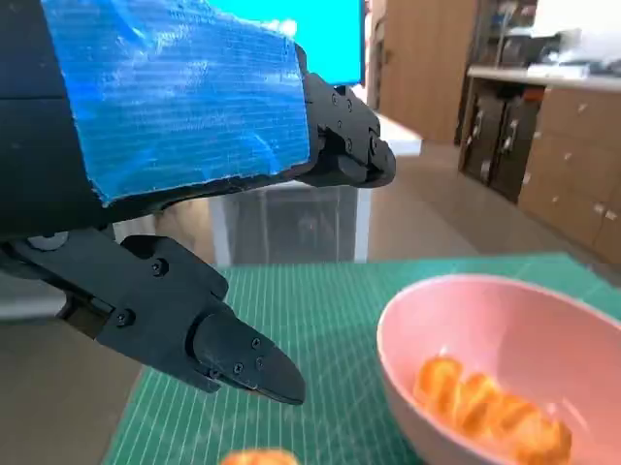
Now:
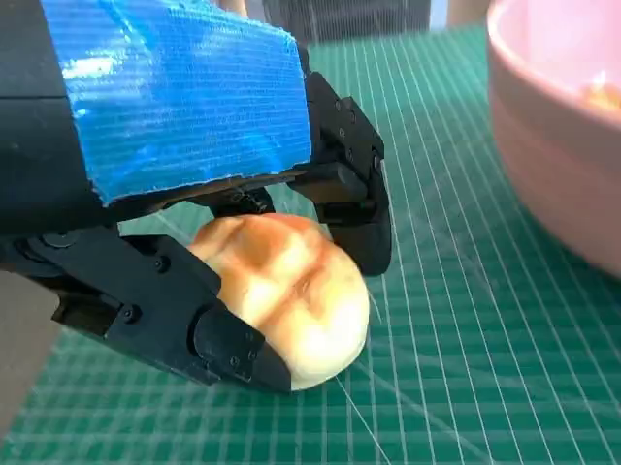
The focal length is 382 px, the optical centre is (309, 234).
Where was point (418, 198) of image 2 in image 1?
[339, 412]
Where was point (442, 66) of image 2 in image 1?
[357, 295]
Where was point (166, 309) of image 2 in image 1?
on the gripper
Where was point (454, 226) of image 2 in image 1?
[362, 437]
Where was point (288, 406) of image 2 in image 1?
out of view
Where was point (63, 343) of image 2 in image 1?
out of view
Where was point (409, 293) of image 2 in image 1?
out of view
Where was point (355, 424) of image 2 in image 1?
out of view
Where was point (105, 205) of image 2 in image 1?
on the gripper
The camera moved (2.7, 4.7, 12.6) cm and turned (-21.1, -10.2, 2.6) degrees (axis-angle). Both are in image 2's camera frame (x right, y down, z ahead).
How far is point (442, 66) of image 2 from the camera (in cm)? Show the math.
In image 1: (357, 295)
Lens distortion: small
With the camera's turn undone = (357, 295) rotated by (21.1, 10.2, -2.6) degrees = (430, 148)
Parallax in y = 148 - 66 = 82 px
Pixels from centre = 148 - 234 = -86 px
Depth = (focal length * move down - pixels from centre * move ahead) / parallax = (382 * 4.7 - (-86) * 12.6) / 82 = (1795.4 - (-1083.6)) / 82 = 2879 / 82 = 35.1 cm
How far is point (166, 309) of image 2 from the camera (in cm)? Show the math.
In image 1: it moves with the camera, so can't triangulate
Depth by eye ≈ 8.2 cm
